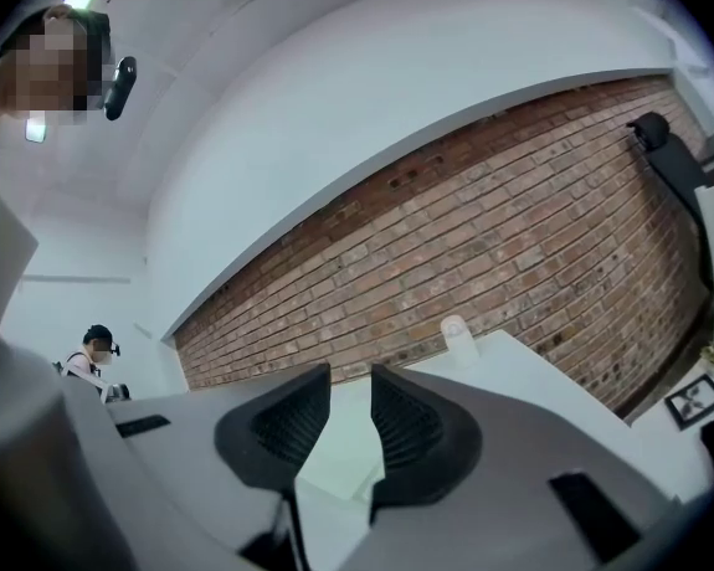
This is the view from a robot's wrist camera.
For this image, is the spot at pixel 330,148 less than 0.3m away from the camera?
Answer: no
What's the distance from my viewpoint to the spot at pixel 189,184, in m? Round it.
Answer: 0.99
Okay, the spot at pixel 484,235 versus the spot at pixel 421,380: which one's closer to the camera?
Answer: spot at pixel 421,380
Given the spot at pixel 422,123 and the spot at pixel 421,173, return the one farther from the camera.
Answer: spot at pixel 421,173
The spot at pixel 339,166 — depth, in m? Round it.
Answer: 0.56
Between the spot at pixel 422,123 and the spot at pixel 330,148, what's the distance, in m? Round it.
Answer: 0.33
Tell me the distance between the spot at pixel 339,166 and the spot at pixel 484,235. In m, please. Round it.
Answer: 0.54
